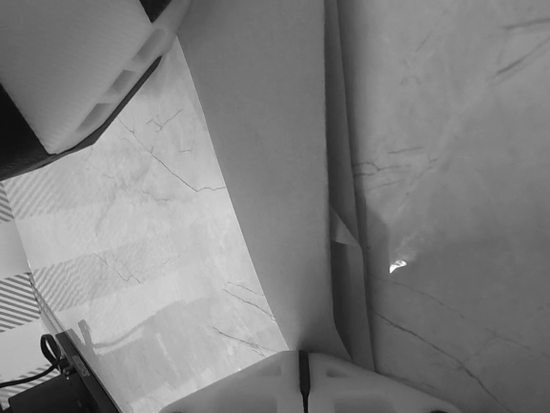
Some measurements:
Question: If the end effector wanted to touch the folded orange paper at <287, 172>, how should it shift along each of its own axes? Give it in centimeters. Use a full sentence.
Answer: The TCP reaches the folded orange paper at <287, 172> after a tool-frame translation of 0.4 cm to the left, 4.9 cm up and 0.6 cm forward.

